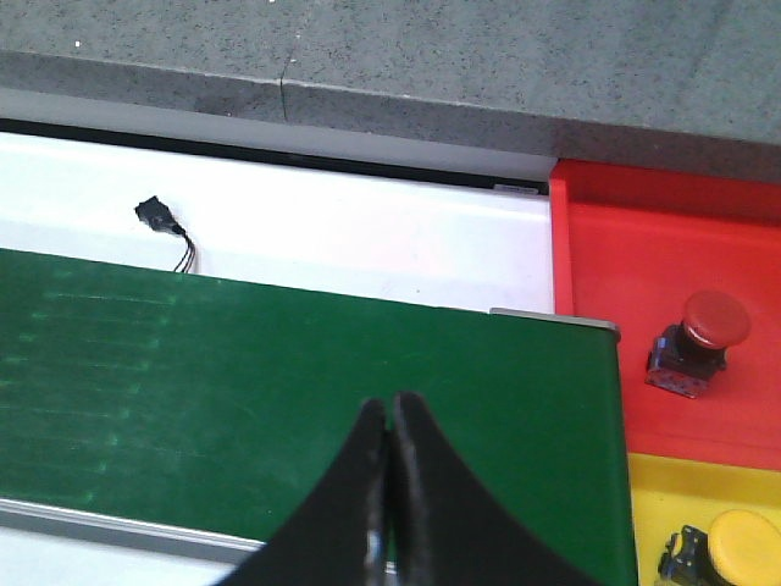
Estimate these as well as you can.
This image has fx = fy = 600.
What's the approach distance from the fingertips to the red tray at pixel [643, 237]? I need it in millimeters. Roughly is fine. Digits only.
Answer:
369
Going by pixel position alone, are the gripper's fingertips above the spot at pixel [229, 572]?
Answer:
yes
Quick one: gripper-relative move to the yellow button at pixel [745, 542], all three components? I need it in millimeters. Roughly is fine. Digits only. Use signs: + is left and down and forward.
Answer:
-167, 145, 122
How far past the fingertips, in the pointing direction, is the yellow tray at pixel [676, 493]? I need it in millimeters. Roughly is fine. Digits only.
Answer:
197
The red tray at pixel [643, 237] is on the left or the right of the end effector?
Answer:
right
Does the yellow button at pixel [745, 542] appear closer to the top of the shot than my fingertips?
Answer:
no
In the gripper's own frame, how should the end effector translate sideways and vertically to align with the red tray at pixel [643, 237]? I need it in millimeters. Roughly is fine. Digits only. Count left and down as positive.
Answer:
-208, 68
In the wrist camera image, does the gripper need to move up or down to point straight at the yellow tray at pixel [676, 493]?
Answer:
down
